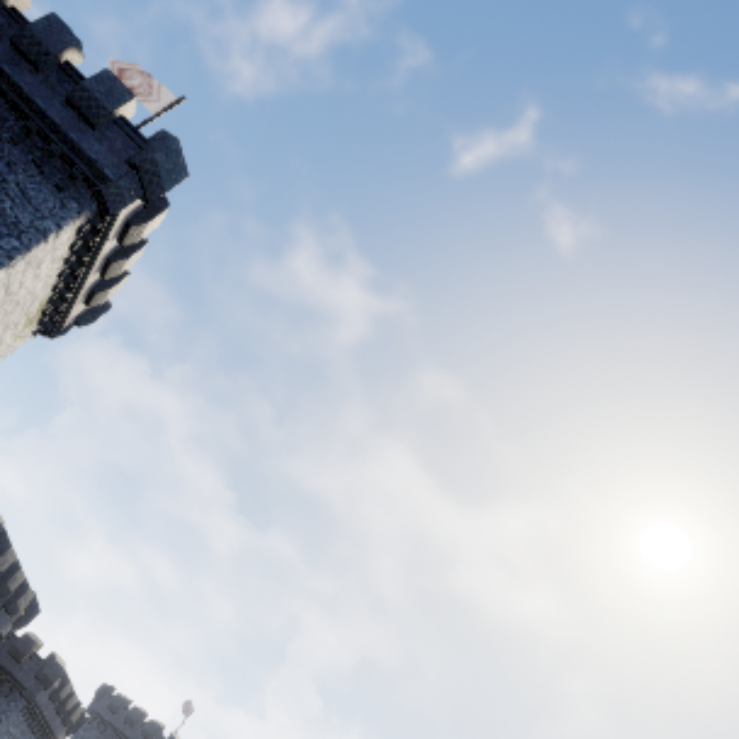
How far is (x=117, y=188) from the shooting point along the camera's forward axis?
879 inches

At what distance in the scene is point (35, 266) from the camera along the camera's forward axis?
2207 cm

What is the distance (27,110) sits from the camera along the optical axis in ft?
71.0

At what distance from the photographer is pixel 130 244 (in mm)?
27308

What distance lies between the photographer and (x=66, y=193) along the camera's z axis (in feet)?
71.7

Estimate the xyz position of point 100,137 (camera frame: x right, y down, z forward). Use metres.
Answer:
(-8.41, -7.26, 22.64)

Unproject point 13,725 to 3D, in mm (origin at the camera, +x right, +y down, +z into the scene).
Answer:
(-25775, 25506, 52772)

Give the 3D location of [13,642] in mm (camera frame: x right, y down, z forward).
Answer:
(-26640, 20249, 54337)

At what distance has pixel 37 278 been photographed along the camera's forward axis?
2332 centimetres

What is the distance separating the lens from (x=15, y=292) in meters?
22.6

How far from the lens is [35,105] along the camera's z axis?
21763 millimetres

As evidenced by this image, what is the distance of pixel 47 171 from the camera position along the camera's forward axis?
71.3ft
